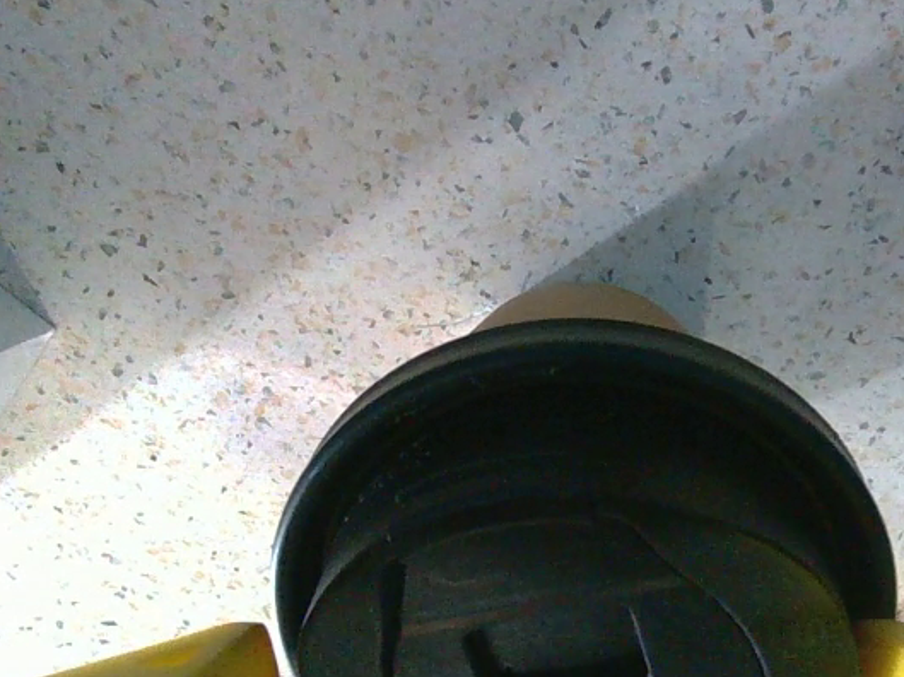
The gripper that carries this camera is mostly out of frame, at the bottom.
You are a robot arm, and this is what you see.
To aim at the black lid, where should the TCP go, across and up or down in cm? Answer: 0.2 centimetres right, 2.6 centimetres up.
